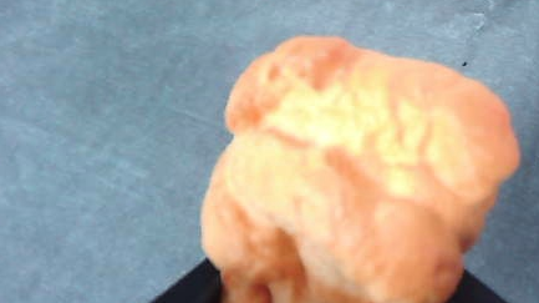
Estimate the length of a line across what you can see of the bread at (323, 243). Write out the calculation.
Actual size ≈ 4.5 cm
Edge pixels: (201, 214), (460, 276)
Size in pixels = √((460 − 201)² + (276 − 214)²) = 266 px
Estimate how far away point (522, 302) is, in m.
0.243
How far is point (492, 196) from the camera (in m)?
0.093
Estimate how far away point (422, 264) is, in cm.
8.3
